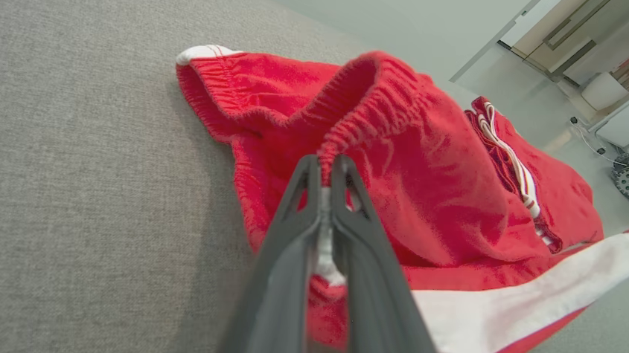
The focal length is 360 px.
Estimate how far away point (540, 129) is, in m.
2.312
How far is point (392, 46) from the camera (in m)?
0.845
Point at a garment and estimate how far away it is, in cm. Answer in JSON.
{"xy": [453, 187], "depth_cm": 17.3}
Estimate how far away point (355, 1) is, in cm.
74.3
